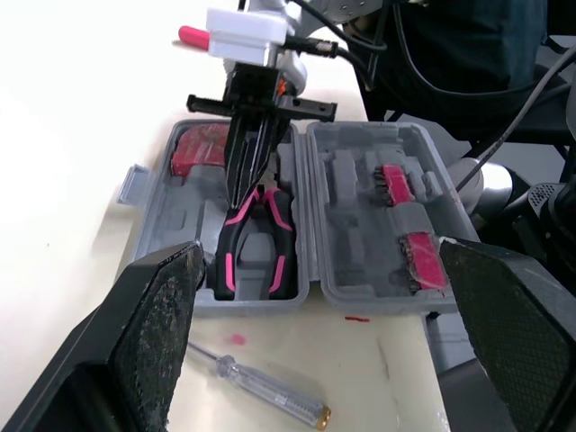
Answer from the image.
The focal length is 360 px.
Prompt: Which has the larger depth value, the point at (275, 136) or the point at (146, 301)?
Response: point at (275, 136)

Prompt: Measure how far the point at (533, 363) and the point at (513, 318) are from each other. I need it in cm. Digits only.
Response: 0.9

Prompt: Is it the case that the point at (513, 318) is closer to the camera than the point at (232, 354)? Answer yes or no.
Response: Yes.

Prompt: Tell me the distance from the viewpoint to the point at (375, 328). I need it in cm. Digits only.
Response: 22.3

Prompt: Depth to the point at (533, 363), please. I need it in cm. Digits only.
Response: 6.5

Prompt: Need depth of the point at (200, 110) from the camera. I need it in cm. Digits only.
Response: 28.4

